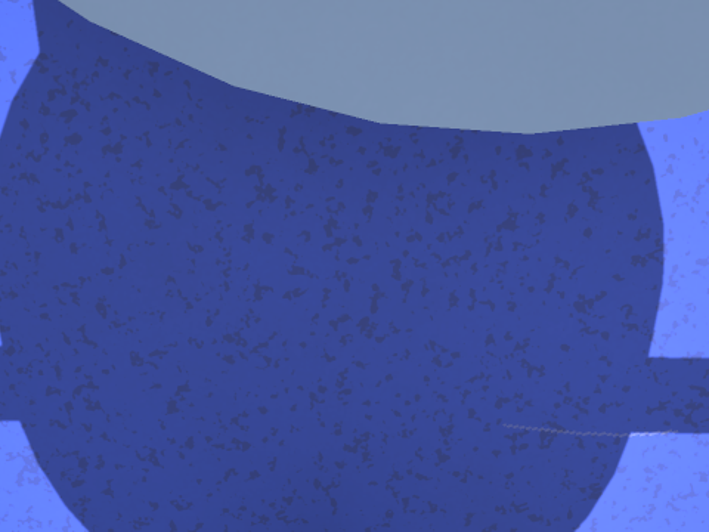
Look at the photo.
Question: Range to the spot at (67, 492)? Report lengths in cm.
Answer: Roughly 10.5 cm from the viewpoint.

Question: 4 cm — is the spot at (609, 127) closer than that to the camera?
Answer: no

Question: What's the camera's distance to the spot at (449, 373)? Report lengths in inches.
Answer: I'd say 3.8 in.

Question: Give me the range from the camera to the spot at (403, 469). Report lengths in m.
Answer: Looks like 0.100 m.

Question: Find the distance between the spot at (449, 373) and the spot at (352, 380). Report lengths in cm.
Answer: 1.4 cm

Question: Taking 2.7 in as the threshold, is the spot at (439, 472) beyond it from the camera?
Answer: yes

